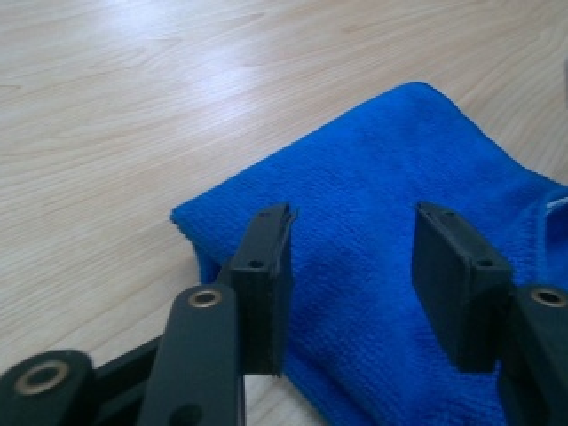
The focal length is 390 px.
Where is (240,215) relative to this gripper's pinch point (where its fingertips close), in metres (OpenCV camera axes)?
(-0.033, -0.006, 0.012)

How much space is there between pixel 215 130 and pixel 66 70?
0.102 m

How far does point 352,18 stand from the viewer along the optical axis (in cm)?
30.4

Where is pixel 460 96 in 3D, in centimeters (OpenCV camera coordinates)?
(11.8, -7.7, 24.6)

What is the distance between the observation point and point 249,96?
0.230 metres

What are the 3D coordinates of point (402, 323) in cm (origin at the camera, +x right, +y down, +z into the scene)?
(3.5, 3.3, 11.2)

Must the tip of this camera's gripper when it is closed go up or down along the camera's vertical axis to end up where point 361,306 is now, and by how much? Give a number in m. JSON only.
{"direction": "down", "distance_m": 0.020}

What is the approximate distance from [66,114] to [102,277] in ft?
0.346

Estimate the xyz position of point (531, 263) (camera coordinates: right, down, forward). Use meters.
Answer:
(0.088, 0.018, 0.129)

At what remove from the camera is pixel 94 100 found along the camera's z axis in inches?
8.64

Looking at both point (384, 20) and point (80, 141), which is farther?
point (384, 20)

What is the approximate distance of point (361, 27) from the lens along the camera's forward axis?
0.295 m

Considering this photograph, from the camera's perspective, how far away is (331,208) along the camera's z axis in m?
0.137

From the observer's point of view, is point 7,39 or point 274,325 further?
point 7,39

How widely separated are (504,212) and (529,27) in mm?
256

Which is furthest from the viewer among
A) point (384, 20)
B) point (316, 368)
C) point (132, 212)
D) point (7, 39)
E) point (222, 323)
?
point (384, 20)

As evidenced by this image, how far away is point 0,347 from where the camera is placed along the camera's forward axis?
136 millimetres

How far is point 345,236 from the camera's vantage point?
128mm

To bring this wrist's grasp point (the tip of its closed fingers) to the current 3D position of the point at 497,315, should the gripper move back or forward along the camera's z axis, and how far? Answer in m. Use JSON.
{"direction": "back", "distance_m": 0.044}

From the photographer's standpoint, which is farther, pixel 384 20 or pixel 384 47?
pixel 384 20

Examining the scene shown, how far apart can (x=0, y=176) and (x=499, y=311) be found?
20.5cm

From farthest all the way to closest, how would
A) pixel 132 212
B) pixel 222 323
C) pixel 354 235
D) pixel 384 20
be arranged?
1. pixel 384 20
2. pixel 132 212
3. pixel 354 235
4. pixel 222 323

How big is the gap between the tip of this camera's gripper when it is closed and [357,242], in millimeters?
18

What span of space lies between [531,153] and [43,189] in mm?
257

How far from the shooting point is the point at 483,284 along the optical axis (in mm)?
67

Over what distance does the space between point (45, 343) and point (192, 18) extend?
23.7 cm

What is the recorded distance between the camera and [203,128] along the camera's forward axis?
0.210m
